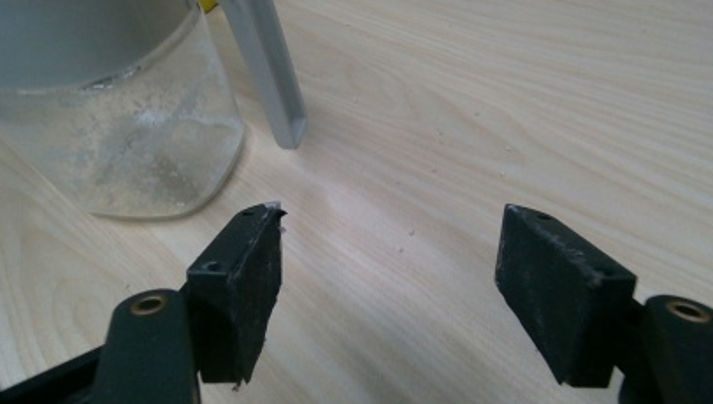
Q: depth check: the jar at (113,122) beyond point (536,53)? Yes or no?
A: No.
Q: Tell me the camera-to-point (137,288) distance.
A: 14.2 cm.
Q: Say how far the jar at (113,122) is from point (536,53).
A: 22.4 cm.
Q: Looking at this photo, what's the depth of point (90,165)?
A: 13.6 cm.
